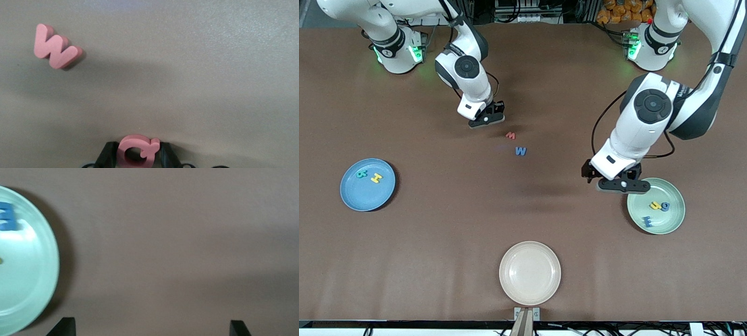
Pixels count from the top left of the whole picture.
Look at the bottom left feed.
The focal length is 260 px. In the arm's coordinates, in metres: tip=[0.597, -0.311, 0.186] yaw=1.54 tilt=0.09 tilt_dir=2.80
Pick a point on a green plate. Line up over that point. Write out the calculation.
Green plate: pixel (25, 291)
Going straight down, the gripper lands at: (158, 279)
Offset right in the picture ≈ -0.179 m
Offset up in the picture ≈ -0.012 m
Picture right, in the arm's axes = (cos(yaw), sin(yaw)) = (cos(1.54), sin(1.54)) = (0.031, 1.000)
Picture up, in the arm's axes = (-sin(yaw), cos(yaw)) = (-1.000, 0.031)
Move = offset right × picture right + offset up × picture up = -0.179 × (0.031, 1.000) + (-0.012) × (-1.000, 0.031) = (0.006, -0.179) m
Target = tip + move = (0.597, -0.311) + (0.006, -0.179) = (0.603, -0.490) m
Length of the move = √(0.006² + (-0.179)²) = 0.179 m
Lined up before moving (within 0.02 m)? 0.179 ≥ 0.02, so no
